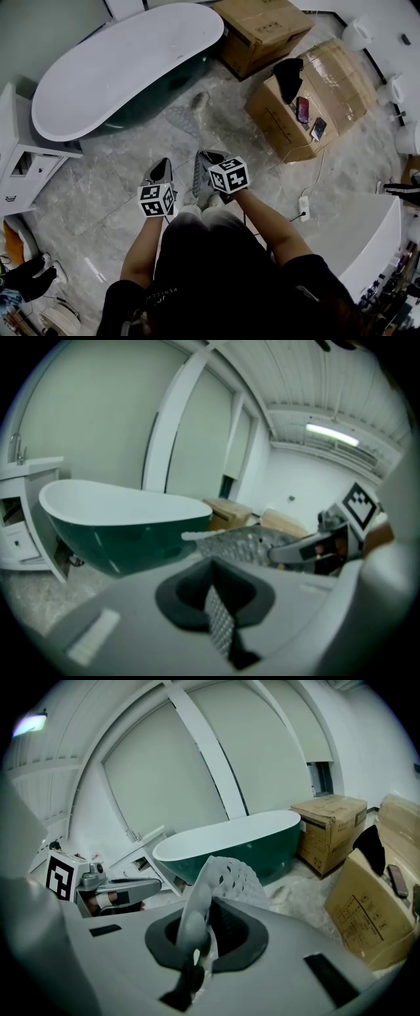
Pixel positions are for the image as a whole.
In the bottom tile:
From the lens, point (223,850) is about 54 centimeters away.
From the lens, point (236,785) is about 91 centimeters away.
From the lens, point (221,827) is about 108 centimeters away.
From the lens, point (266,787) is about 96 centimeters away.
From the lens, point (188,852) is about 105 centimeters away.
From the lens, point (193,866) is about 59 centimeters away.
